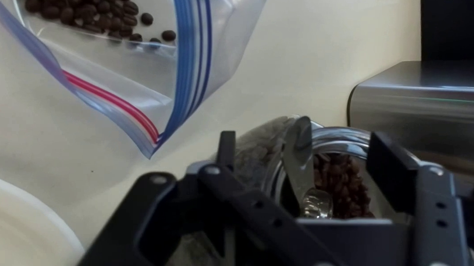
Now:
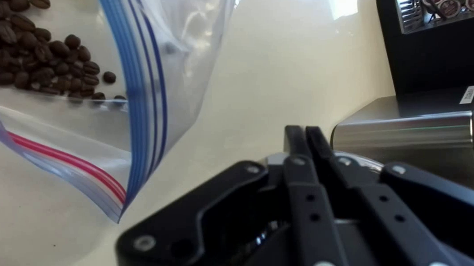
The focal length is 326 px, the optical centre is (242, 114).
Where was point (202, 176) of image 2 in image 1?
[224, 123]
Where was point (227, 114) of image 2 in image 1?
[254, 65]
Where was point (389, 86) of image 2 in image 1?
[416, 50]
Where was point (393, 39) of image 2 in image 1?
[430, 0]
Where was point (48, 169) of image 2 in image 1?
[95, 106]
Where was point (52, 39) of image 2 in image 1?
out of view
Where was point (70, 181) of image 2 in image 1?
[112, 118]
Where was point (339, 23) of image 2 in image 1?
out of view
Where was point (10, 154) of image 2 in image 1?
[55, 86]
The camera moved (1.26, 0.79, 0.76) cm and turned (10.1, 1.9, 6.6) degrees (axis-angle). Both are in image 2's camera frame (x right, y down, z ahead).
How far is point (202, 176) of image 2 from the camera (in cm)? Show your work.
In image 1: (224, 123)
Lens distortion: small
With the camera's turn undone = (224, 123) rotated by (-10.1, -1.9, -6.6) degrees = (217, 184)
Parallax in x = 217 - 202 = 15 px
Pixels from centre = 217 - 242 = -25 px
Depth = (focal length × move right - pixels from centre × move ahead) / parallax = (326 × 1.26 - (-25) × 0.76) / 15 = (410.76 - (-19)) / 15 = 429.76 / 15 = 28.7 cm
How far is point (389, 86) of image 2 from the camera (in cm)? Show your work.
In image 1: (416, 50)
Lens distortion: small
With the camera's turn undone = (416, 50) rotated by (-10.1, -1.9, -6.6) degrees = (394, 91)
Parallax in x = 394 - 389 = 5 px, too small to triangulate
Estimated depth ≈ 68.5 cm
